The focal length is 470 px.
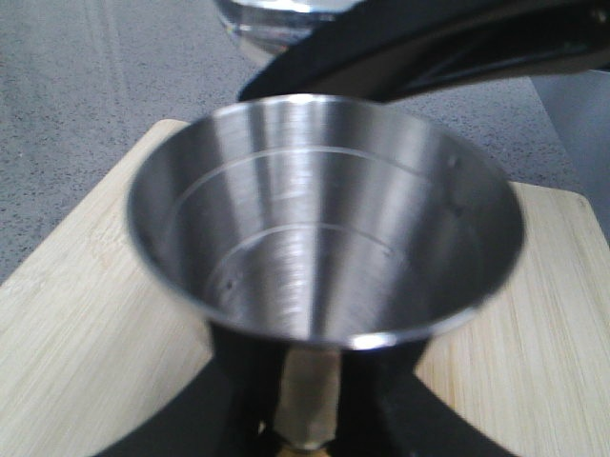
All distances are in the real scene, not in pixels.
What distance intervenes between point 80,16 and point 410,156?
0.51 metres

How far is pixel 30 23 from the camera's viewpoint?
1.543ft

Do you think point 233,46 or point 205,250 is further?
point 233,46

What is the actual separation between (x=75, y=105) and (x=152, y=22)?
192 mm

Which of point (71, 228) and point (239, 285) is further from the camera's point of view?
point (71, 228)

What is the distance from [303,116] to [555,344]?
0.553 ft

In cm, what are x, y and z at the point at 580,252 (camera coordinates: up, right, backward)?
(-2.3, 14.5, -24.9)

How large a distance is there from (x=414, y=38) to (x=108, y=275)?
0.578ft

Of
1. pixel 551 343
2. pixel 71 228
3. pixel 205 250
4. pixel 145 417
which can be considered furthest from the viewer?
pixel 71 228

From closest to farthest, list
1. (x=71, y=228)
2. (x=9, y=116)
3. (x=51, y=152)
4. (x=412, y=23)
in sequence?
(x=412, y=23) → (x=71, y=228) → (x=51, y=152) → (x=9, y=116)

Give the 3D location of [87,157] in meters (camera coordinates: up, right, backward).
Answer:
(0.034, -0.141, -0.307)

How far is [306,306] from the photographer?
129 mm

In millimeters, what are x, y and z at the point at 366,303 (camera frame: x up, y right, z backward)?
(-25, 16, -123)

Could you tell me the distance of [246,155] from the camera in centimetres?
10.0

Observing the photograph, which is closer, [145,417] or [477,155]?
[477,155]

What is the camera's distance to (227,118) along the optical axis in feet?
0.30

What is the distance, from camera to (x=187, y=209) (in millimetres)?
95

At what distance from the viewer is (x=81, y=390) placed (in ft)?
0.55

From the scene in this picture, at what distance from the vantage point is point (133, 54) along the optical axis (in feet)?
1.43

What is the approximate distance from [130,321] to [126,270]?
2.9cm

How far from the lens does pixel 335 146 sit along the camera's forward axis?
104 millimetres

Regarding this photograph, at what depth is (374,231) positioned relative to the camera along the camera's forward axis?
11.6 cm

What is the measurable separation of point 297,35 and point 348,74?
12mm
